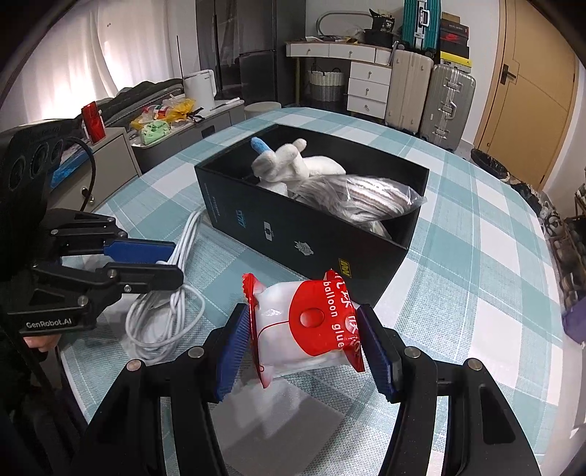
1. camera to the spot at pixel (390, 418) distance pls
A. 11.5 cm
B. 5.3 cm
A
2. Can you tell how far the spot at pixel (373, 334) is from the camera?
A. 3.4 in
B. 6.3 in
A
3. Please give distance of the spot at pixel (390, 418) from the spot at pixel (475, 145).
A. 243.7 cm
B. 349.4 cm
A
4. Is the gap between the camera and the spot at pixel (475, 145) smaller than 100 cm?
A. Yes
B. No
B
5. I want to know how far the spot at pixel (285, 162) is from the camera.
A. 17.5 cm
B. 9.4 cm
A
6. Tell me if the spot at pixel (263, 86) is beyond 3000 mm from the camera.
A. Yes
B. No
B
